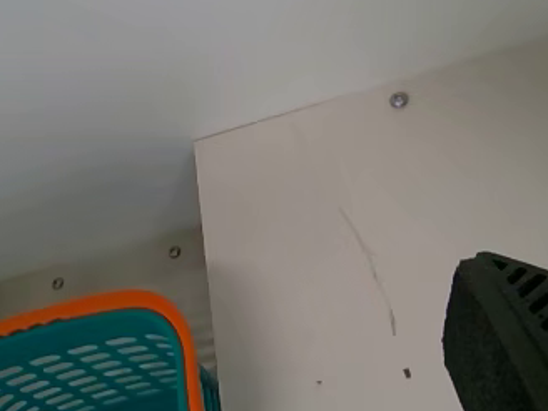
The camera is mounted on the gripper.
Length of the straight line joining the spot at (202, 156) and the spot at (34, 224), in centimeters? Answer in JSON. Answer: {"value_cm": 20.6}
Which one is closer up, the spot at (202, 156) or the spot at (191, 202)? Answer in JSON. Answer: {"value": "spot at (202, 156)"}
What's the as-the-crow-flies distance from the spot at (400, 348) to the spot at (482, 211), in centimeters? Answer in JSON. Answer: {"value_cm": 11.2}
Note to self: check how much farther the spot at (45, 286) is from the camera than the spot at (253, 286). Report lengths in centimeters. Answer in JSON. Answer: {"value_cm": 22.1}
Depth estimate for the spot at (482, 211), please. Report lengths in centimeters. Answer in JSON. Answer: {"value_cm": 45.8}
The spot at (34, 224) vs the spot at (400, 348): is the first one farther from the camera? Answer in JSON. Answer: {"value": true}
